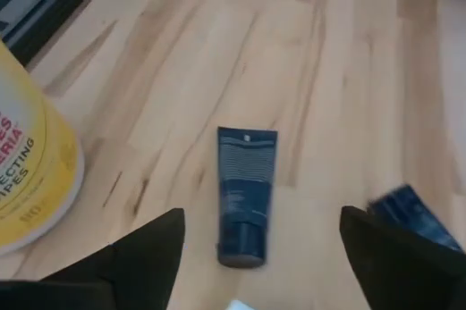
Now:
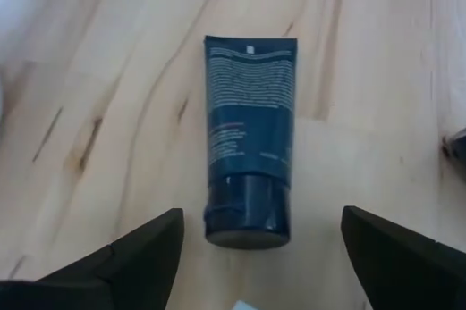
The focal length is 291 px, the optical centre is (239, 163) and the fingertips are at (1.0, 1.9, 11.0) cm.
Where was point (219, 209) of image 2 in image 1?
[225, 242]
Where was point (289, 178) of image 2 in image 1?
[268, 225]
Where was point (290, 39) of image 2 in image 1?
[273, 132]
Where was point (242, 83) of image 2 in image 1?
[241, 165]
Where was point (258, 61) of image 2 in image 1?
[252, 147]
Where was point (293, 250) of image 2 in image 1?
[269, 270]
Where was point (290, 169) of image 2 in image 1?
[269, 219]
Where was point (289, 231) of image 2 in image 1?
[265, 257]
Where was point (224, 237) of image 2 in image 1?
[227, 259]
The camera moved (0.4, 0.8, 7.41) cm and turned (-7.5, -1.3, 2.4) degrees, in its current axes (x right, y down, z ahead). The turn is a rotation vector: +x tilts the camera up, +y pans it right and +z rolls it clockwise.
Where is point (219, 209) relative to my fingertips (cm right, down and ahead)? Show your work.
Match in image 1: (225, 242)
Lens distortion: small
Corrected for the turn = (225, 242) rotated by (7.5, 1.3, -2.4) degrees = (234, 203)
Parallax in x = 234 − 219 = 15 px
Pixels from centre = 234 − 239 = -5 px
Depth = (focal length × move right − pixels from centre × move ahead) / parallax = (291 × 0.4 − (-5) × 7.41) / 15 = (116.4 − (-37.05)) / 15 = 153.45 / 15 = 10.2 cm
Right of the camera = (x − centre x) × depth / focal length = (219 − 239) × 10.2 / 291 = -0.7 cm
Down from the camera = (y − centre y) × depth / focal length = (209 − 163) × 10.2 / 291 = 1.6 cm
From the fingertips = (right, down, depth) − fingertips = (-0.7, 1.6, 10.2) − (1.0, 1.9, 11.0) = (-1.7, -0.3, -0.8) cm
Between the fingers? yes
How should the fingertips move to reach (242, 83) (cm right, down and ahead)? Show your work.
Match in image 1: (241, 165)
Lens distortion: small
Corrected for the turn = (241, 165) rotated by (7.5, 1.3, -2.4) degrees = (247, 126)
Parallax in y = 126 − 83 = 43 px
Pixels from centre = 126 − 163 = -37 px
Depth = (focal length × move down − pixels from centre × move ahead) / parallax = (291 × 0.8 − (-37) × 7.41) / 43 = (232.8 − (-274.17)) / 43 = 506.97 / 43 = 11.8 cm
Right of the camera = (x − centre x) × depth / focal length = (242 − 239) × 11.8 / 291 = 0.1 cm
Down from the camera = (y − centre y) × depth / focal length = (83 − 163) × 11.8 / 291 = -3.2 cm
From the fingertips = (right, down, depth) − fingertips = (0.1, -3.2, 11.8) − (1.0, 1.9, 11.0) = (-0.9, -5.1, 0.8) cm
Between the fingers? no
